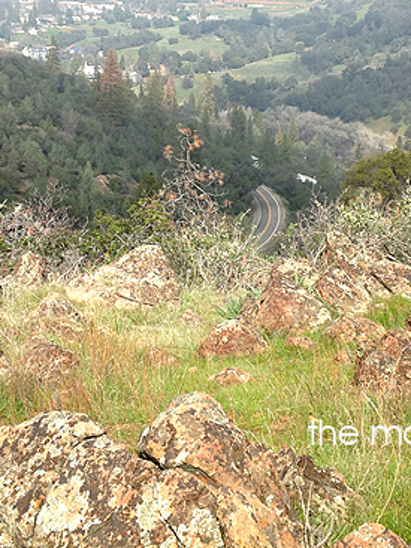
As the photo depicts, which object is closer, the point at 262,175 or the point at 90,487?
the point at 90,487

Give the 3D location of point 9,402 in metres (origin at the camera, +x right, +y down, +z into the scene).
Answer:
(-1.30, 0.84, 4.18)

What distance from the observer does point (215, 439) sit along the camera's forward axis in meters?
2.86

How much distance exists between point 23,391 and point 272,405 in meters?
1.69

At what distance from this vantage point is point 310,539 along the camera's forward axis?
9.13 feet

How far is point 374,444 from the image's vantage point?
12.4 ft

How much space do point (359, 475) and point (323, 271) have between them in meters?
4.41

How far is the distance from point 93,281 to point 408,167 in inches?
1217

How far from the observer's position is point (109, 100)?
59378 mm

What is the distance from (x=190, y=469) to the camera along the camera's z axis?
274cm

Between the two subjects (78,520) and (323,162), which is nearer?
(78,520)

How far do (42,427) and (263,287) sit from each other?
4867mm

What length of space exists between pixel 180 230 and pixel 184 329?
728 cm

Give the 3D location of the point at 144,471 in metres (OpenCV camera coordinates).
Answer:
(-0.26, 0.81, 2.72)

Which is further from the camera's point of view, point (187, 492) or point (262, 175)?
point (262, 175)

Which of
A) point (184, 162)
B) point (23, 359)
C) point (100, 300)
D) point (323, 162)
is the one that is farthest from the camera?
point (323, 162)

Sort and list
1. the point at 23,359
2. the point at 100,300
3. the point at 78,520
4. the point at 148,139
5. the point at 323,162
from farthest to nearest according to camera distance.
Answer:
the point at 323,162
the point at 148,139
the point at 100,300
the point at 23,359
the point at 78,520

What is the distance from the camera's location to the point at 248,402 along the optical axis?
4.56m

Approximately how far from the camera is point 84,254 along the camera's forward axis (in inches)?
525

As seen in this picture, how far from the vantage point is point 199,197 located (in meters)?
16.0

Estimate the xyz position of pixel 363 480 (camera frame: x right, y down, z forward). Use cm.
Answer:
(74, 97, 326)

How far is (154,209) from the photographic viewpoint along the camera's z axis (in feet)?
48.9

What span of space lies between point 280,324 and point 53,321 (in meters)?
2.23
